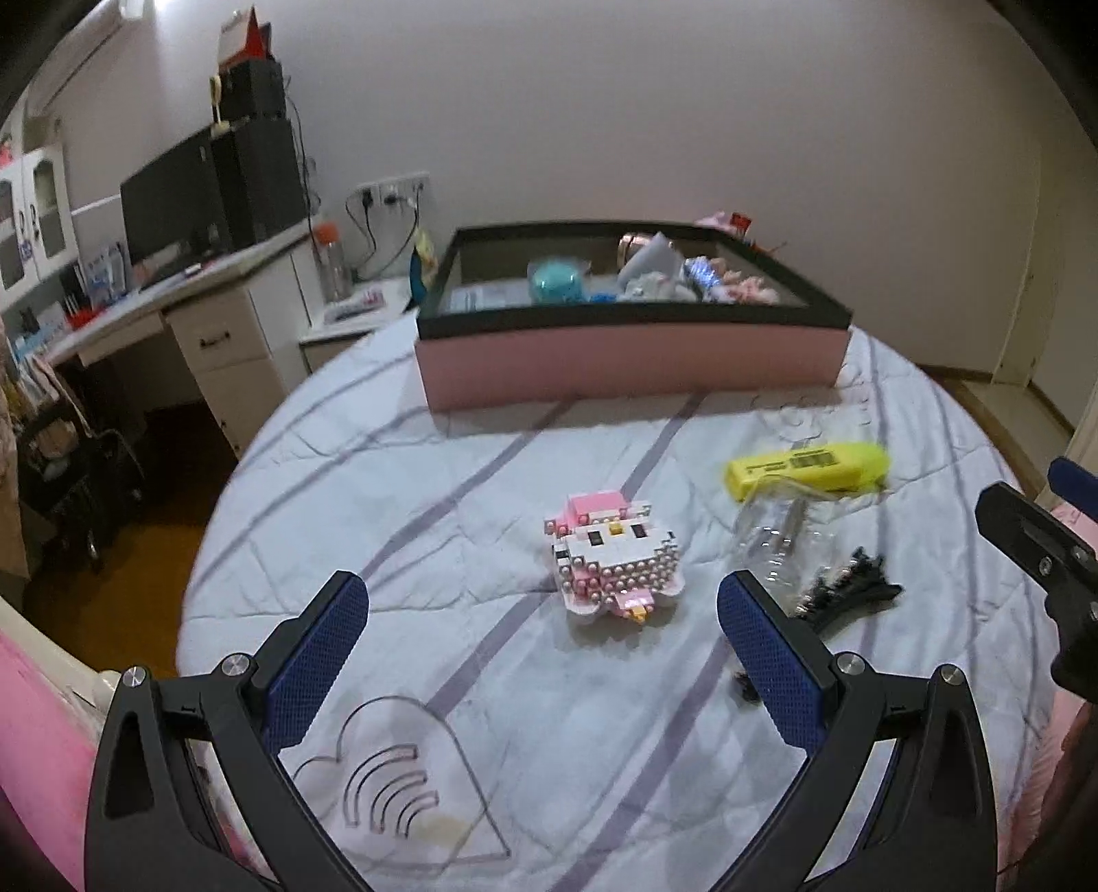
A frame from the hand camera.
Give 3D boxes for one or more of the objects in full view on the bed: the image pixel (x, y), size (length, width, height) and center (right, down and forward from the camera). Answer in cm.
1. pink white block toy: [609, 554], [5.0, 4.2, 2.2], [2.2, 4.0, 14.4] cm

